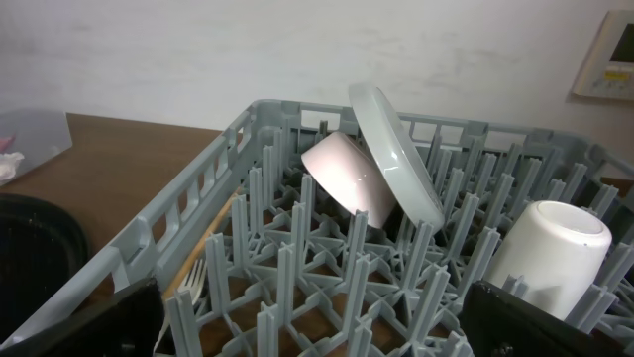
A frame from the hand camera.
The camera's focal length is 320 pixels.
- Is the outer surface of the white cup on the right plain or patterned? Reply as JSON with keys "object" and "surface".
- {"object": "white cup", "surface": "plain"}
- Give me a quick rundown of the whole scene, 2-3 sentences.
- A grey plastic dish rack with rows of upright pegs sits on a brown surface against a plain white wall. It holds a pinkish cup or bowl, a white dish leaning on its edge, an upside-down white cup and a fork. Part of a round black object shows at the left edge, and a pale panel with a dark screen is on the wall at upper right.
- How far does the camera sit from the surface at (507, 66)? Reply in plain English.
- Approximately 53.7 centimetres.
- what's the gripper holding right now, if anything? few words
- Nothing, it's empty.
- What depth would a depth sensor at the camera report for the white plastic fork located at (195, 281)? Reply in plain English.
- Looks like 28.0 centimetres.
